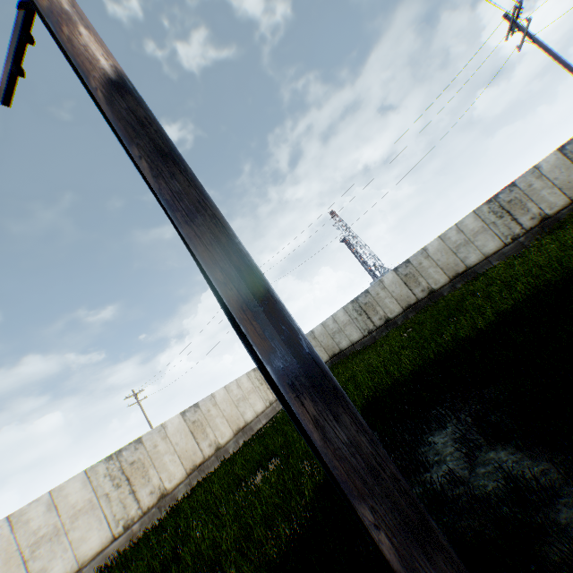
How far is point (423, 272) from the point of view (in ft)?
66.1

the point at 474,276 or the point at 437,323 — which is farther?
the point at 474,276

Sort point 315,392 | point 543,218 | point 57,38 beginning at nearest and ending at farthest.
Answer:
point 315,392 → point 57,38 → point 543,218

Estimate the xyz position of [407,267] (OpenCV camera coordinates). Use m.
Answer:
(8.72, -1.38, 20.59)

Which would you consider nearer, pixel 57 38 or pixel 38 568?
pixel 57 38

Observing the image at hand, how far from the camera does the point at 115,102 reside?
144 cm

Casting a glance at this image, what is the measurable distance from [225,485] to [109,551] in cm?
582

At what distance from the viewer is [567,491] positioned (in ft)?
9.30

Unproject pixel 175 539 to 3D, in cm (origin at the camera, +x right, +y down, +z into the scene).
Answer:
(-329, 752, 852)

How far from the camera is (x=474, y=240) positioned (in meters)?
18.5

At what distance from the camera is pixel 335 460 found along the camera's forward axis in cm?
104

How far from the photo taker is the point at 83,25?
1603mm

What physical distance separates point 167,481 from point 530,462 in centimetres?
1532

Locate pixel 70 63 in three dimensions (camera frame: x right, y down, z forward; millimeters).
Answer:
(-1256, -1297, 1664)

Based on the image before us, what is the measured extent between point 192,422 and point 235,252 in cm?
1786

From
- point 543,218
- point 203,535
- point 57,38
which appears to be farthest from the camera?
point 543,218

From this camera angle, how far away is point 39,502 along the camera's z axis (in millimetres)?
10570

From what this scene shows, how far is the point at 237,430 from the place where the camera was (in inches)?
712

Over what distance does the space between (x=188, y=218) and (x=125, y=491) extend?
1591cm

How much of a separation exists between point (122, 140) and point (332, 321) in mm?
23108

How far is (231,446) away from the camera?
1708 cm

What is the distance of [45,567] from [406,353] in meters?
14.5

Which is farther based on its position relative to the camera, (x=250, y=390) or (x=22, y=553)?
(x=250, y=390)
